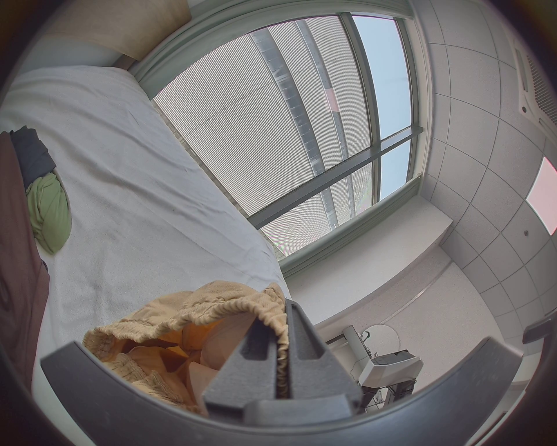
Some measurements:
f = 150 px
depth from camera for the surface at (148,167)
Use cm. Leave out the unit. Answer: 41.9
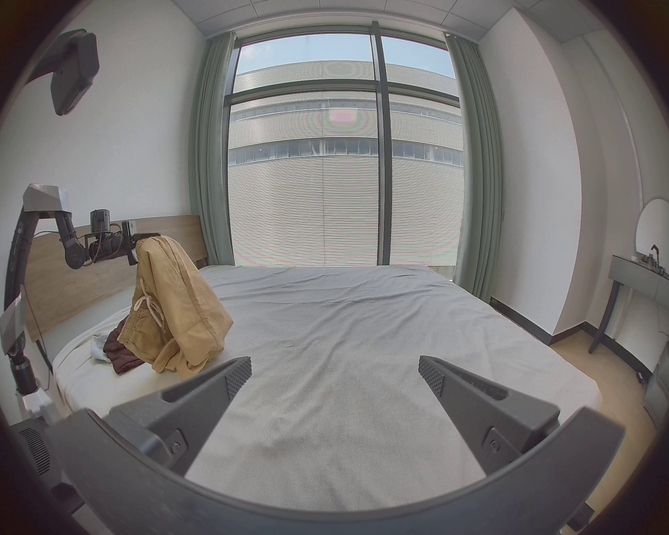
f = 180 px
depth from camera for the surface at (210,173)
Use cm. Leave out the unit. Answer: 123.7
